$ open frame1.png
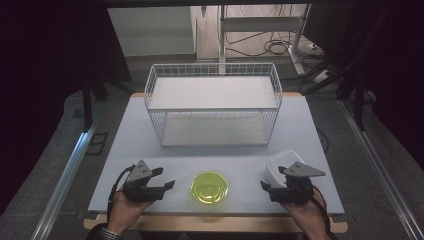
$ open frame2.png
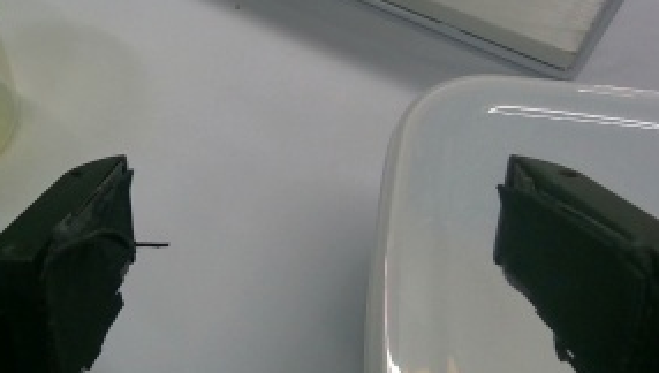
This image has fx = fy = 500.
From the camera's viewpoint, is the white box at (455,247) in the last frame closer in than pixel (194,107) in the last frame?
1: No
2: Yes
2

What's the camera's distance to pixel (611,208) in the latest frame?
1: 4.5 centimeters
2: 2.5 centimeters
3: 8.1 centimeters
3

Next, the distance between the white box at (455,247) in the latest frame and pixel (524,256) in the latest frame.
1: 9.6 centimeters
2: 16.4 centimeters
1

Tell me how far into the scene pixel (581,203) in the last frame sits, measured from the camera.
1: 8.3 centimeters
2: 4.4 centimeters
1

